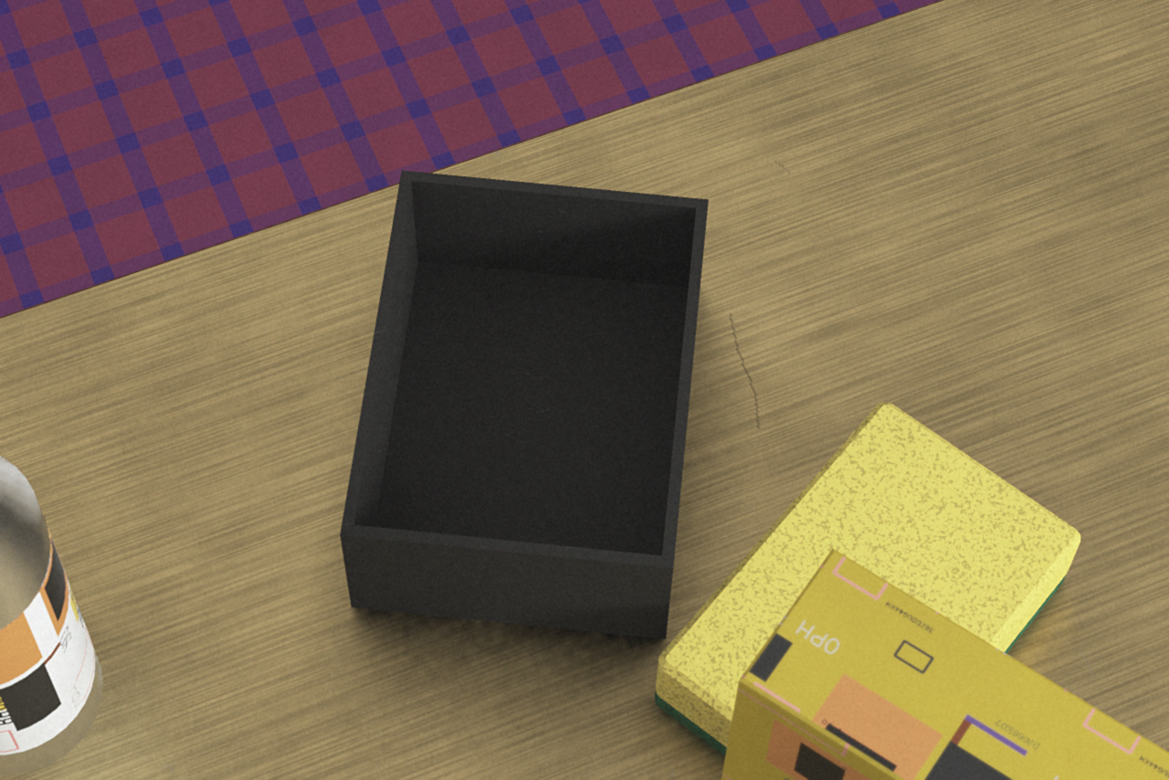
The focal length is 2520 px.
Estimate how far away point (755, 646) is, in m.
0.69
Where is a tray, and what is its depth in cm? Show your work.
Position in the image: (526, 405)
Edge pixels: (499, 621), (543, 184)
Apparent span = sqrt((543 - 499)^2 + (621 - 184)^2) = 439 px
True span: about 12.9 cm
Depth = focal length * true span / apparent span = 2520 * 12.9 / 439 = 74.1 cm
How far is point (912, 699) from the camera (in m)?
0.54
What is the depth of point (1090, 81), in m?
0.82
